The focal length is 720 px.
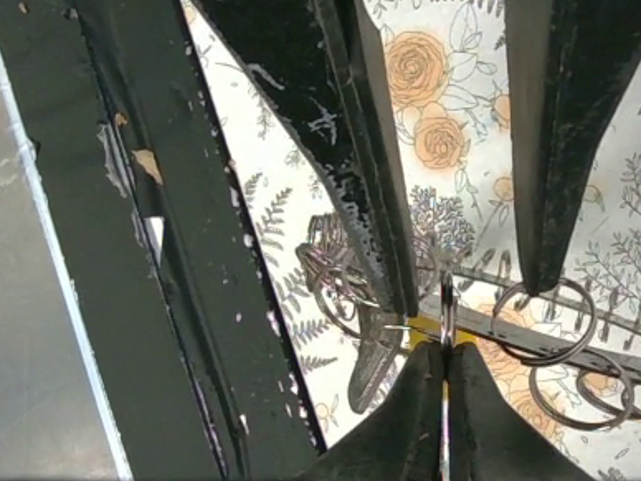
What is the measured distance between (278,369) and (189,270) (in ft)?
0.254

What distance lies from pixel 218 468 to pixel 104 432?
0.078 m

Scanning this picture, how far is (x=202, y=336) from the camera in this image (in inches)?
16.64

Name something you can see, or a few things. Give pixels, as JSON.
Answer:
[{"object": "keyring", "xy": [631, 395]}]

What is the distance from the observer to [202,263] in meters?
0.423

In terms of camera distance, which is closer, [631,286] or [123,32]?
[631,286]

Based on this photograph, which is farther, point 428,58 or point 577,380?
point 428,58

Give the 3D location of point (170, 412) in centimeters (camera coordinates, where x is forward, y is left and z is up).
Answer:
(42.9, 8.4, -9.9)

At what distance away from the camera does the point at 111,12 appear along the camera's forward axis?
448mm

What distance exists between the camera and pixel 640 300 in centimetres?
32.4

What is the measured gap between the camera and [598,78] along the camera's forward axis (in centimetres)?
9.7

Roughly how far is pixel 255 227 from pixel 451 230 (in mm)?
112

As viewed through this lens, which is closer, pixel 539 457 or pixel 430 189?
pixel 539 457

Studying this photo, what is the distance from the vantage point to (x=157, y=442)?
1.419ft

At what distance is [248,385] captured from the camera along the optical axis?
0.411 m

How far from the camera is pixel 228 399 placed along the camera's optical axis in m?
0.416

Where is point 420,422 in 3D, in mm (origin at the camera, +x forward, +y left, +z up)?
(96, -14, -25)

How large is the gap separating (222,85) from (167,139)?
0.149 feet
